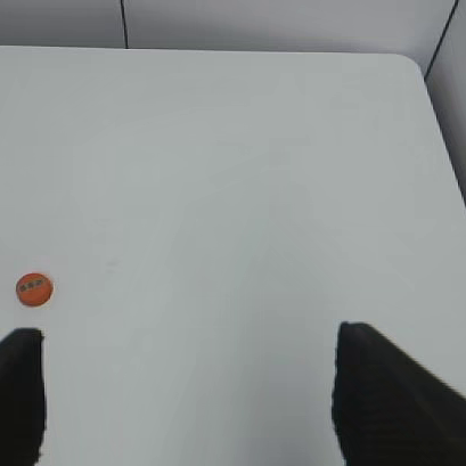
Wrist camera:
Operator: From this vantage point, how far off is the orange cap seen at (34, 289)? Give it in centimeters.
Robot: 48
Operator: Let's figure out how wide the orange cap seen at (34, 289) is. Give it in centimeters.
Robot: 3
